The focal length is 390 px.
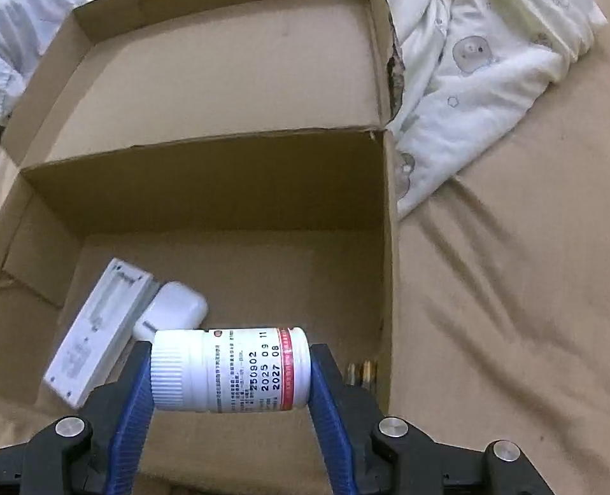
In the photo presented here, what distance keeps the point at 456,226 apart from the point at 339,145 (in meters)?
0.12

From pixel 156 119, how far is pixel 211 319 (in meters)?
0.15

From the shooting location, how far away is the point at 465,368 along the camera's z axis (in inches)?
8.85

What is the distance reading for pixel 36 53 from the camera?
1.541 ft

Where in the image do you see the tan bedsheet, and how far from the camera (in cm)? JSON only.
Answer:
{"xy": [555, 323], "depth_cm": 22.1}

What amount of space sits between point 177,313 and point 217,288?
3.8cm

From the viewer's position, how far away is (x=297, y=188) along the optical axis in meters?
0.25

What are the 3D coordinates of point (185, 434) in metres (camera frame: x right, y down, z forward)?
(-0.077, 0.127, 0.234)

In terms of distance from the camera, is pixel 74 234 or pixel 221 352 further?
pixel 74 234

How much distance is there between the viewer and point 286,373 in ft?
0.35

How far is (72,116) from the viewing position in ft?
0.86

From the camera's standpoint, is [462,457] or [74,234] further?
[74,234]

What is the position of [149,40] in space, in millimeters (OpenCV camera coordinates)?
(-130, -188, 294)

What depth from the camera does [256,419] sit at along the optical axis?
0.770 ft

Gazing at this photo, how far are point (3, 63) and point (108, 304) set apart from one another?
0.43 meters

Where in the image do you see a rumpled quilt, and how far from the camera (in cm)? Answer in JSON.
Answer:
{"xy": [460, 24], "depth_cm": 31.0}

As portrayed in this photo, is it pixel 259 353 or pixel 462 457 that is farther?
pixel 259 353

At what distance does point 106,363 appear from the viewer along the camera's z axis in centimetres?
25.5

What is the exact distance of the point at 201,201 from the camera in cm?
27.4
